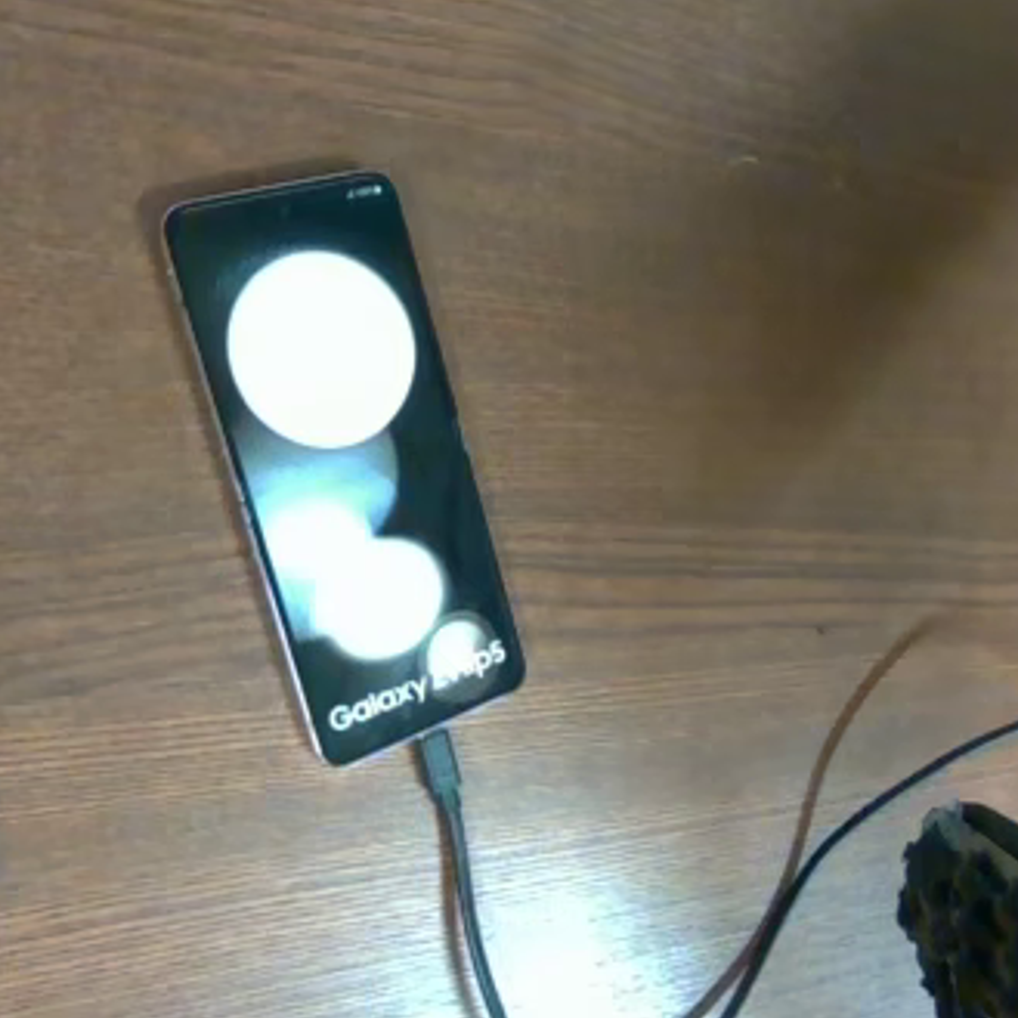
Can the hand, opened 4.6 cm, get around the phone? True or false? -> false
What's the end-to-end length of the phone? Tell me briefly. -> It's 16.4 cm long.
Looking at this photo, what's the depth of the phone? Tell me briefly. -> It's about 28.6 cm away.
